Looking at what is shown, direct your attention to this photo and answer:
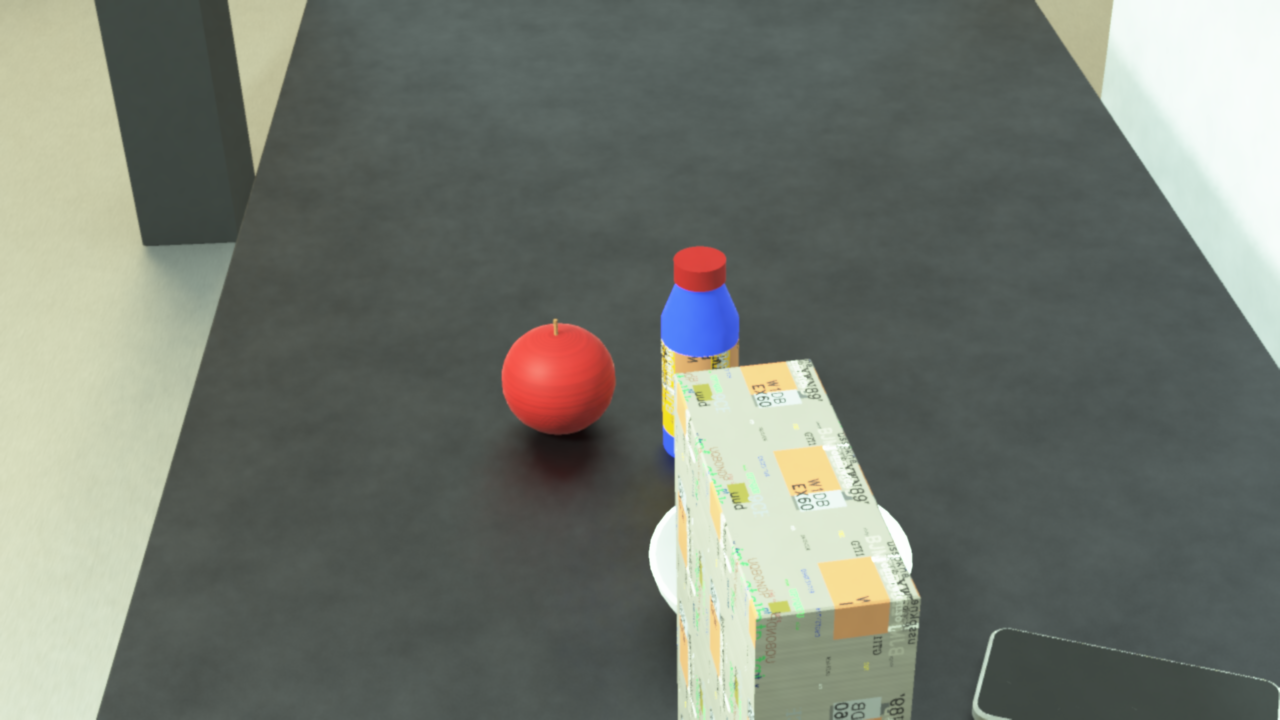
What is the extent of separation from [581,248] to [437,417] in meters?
0.231

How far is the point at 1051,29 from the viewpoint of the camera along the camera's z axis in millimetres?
1611

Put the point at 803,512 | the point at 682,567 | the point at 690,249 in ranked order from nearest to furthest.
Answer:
the point at 803,512 < the point at 682,567 < the point at 690,249

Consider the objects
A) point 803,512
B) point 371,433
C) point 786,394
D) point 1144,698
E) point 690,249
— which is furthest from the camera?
point 371,433

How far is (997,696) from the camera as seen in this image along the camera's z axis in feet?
2.850

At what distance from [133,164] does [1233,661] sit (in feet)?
6.544

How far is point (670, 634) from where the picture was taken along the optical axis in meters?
0.925

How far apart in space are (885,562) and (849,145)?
0.820 meters

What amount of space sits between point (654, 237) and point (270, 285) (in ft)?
0.918

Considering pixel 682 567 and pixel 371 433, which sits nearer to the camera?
pixel 682 567

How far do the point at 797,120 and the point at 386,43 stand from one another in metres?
0.409

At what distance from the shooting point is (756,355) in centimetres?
115.3

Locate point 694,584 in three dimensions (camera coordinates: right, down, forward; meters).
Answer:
(0.023, 0.097, 0.753)

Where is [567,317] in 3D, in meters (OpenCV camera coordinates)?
(-0.050, -0.029, 1.199)

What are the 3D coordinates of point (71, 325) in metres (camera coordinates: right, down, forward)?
(-0.789, -0.048, 2.431)

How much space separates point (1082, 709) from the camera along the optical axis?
0.860 m

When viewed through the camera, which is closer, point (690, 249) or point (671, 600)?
point (671, 600)

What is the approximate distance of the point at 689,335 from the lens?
3.299ft

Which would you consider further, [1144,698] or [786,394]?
[1144,698]

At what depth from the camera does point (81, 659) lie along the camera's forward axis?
6.082ft

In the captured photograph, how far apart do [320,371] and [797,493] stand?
0.547 metres

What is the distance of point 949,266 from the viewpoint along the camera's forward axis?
1.247 meters

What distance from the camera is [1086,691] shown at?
87.0 centimetres
